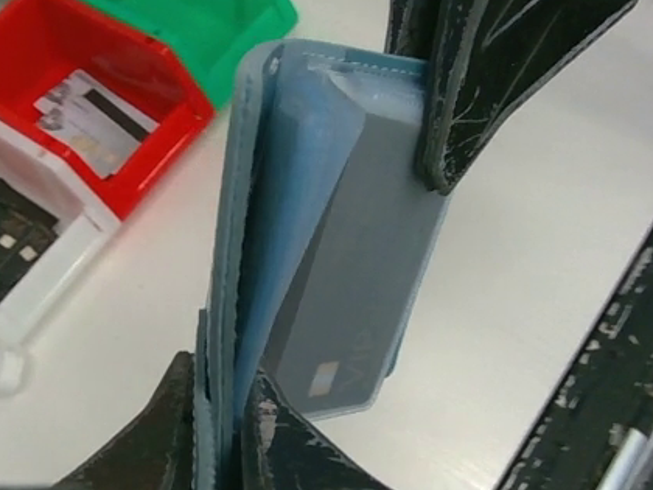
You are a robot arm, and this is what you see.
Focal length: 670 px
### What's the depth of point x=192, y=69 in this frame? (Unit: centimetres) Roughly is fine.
52 cm.

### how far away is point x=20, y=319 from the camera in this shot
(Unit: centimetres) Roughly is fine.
44 cm.

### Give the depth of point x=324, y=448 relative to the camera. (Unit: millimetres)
89 mm.

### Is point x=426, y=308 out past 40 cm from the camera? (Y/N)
Y.

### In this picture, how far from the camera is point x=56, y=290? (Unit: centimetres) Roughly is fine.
46 cm.

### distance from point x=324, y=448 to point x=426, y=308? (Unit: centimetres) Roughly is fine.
42 cm.

